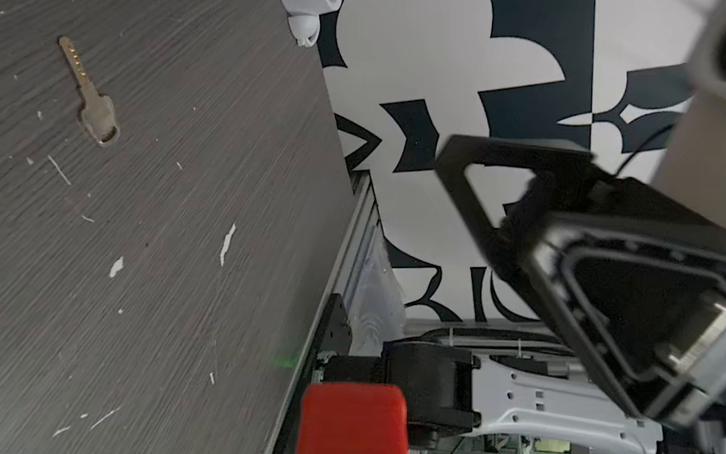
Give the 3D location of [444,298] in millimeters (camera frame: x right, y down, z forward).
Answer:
(130, 106, 849)

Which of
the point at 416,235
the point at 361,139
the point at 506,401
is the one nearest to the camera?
the point at 506,401

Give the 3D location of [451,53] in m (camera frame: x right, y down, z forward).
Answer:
(0.102, -0.190, 0.627)

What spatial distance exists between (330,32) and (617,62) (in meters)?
0.327

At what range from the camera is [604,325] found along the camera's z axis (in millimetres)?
183

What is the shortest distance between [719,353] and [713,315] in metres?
0.015

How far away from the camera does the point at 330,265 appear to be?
0.595 metres

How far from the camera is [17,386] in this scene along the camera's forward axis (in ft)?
0.718

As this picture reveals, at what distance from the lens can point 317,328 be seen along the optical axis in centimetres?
54.3

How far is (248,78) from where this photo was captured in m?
0.432

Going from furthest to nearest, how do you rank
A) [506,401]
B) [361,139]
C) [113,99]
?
[361,139] > [506,401] > [113,99]

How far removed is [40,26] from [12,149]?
58 millimetres

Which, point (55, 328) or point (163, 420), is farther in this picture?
point (163, 420)

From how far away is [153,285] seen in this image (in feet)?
1.002

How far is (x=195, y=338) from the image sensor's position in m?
0.343

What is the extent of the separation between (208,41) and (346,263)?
0.326m

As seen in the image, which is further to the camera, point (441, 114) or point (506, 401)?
point (441, 114)

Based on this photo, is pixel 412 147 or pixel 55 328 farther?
pixel 412 147

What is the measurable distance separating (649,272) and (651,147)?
517 mm

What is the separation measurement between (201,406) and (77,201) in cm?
15.7

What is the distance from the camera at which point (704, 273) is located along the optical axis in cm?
17.8

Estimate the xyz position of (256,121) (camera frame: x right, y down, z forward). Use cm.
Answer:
(-9.0, -8.3, 43.9)

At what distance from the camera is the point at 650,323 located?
0.190 metres
